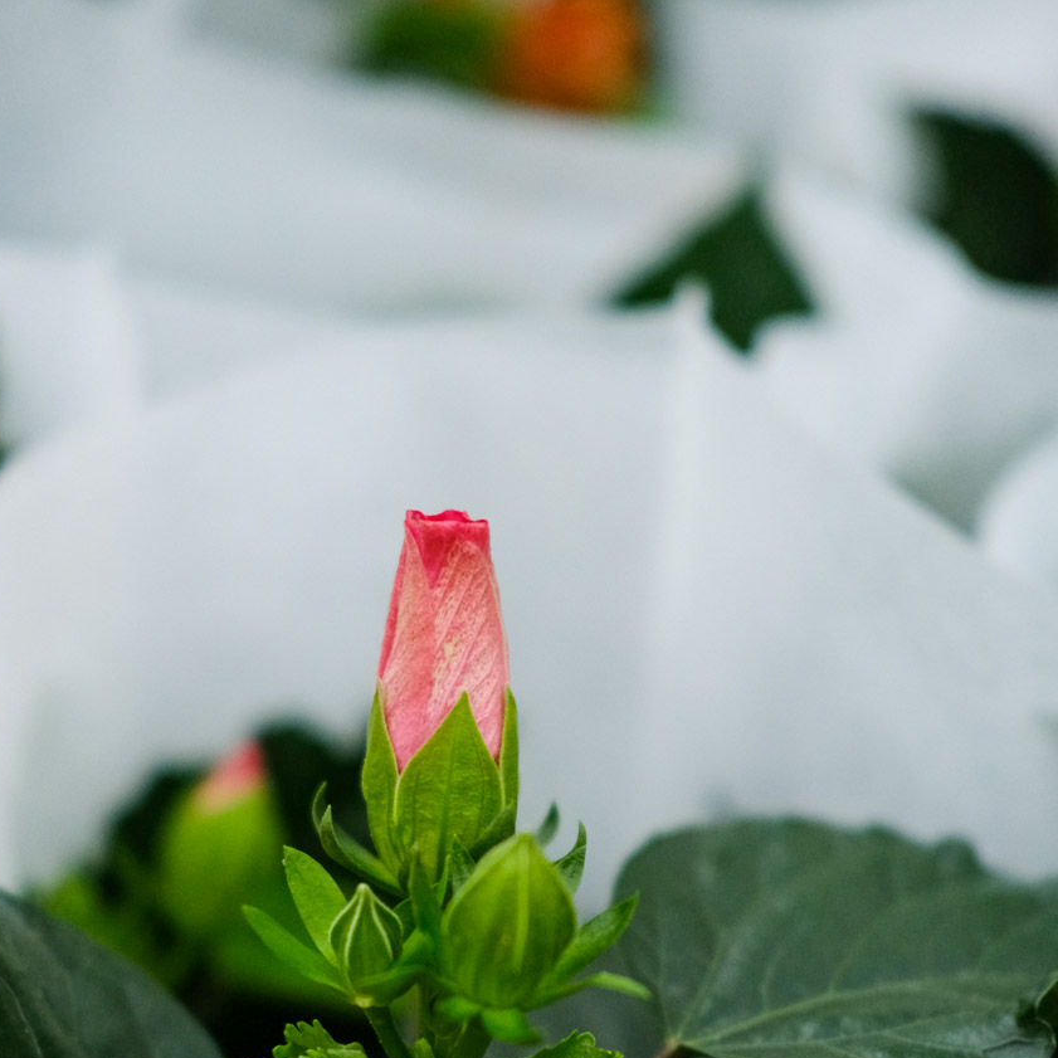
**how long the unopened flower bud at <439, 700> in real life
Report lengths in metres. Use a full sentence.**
Judging from the image, the unopened flower bud at <439, 700> is about 0.051 m long.

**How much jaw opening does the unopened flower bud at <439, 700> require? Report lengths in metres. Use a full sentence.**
The physical width of the unopened flower bud at <439, 700> comes out to 0.019 m.

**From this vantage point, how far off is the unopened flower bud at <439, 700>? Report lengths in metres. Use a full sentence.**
Along the camera's viewing axis, the unopened flower bud at <439, 700> is 0.317 m out.

